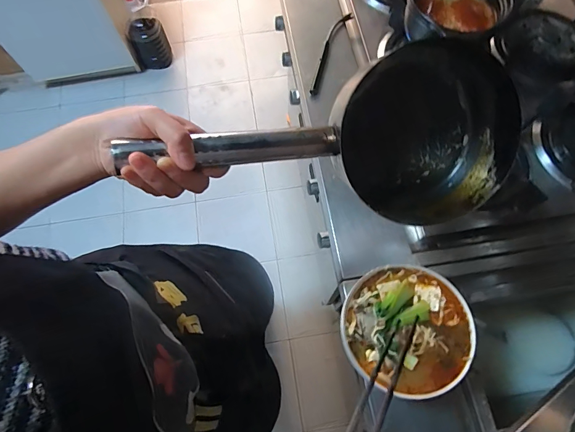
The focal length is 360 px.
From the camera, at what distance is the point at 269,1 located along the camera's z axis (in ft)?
6.105

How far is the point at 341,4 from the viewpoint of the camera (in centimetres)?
79.5

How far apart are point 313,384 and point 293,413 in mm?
110

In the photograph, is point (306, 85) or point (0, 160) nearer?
point (0, 160)

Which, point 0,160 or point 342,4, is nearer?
point 0,160

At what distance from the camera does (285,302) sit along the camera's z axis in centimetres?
136.5

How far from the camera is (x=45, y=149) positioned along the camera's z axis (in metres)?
0.324

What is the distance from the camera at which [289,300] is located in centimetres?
136.6

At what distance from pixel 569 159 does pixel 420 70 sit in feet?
1.531

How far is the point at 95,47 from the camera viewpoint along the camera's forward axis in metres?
1.611

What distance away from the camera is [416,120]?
1.411ft

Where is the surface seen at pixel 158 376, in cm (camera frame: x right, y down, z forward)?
(-9.8, 12.1, 27.4)

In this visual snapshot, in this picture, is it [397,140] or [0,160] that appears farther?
[397,140]

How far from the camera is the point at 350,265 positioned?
0.665 meters

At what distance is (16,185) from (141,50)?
155.9 cm

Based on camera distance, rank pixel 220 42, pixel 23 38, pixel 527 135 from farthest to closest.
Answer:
pixel 220 42 → pixel 23 38 → pixel 527 135

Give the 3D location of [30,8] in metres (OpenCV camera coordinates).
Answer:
(-1.003, -0.810, 1.414)

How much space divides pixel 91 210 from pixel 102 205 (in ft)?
0.154

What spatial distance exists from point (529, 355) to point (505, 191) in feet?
1.225

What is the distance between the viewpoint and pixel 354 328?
495 mm

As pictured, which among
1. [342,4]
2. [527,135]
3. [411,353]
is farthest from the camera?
[342,4]

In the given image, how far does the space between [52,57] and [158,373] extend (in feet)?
6.008

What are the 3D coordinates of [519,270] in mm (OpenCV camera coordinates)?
(386, 90, 603)
